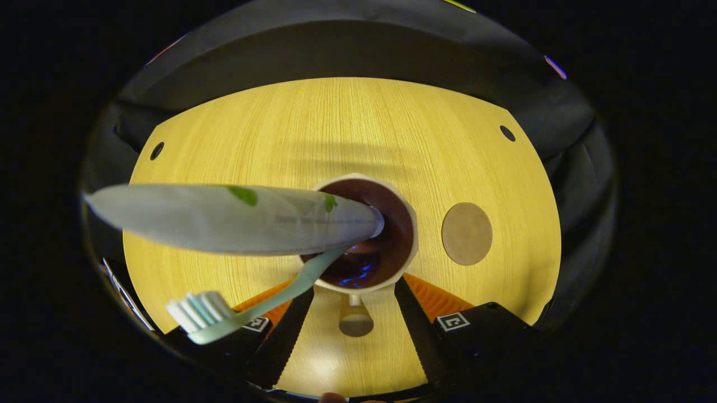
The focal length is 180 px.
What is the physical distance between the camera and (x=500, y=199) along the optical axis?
0.233 m

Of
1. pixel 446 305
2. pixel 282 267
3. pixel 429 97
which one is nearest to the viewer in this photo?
pixel 446 305

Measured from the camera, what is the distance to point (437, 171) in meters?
0.233

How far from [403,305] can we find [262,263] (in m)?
0.159

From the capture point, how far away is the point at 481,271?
19.9cm

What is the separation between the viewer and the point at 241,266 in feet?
0.569

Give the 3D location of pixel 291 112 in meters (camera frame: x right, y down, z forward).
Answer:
(-0.106, -0.171, 0.241)

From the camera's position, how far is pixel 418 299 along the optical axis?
9.7 centimetres

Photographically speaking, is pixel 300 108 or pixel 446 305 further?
pixel 300 108

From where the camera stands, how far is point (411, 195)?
218 mm

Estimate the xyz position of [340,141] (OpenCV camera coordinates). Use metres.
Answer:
(-0.022, -0.099, 0.232)

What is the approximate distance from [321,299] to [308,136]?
0.239 meters

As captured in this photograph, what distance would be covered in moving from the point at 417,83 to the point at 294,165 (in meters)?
0.341

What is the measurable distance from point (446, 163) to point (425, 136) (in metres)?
0.058

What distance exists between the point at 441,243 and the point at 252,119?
360 millimetres

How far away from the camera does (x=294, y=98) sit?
0.252 meters

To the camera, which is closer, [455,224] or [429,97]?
[455,224]

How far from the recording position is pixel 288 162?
216 millimetres

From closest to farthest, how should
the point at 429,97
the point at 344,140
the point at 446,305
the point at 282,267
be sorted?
the point at 446,305 < the point at 282,267 < the point at 344,140 < the point at 429,97

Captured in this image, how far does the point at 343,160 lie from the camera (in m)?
0.224

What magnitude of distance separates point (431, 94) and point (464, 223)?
0.304 metres

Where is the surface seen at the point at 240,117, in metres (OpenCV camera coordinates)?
(-0.207, -0.177, 0.232)

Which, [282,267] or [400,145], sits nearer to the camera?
[282,267]
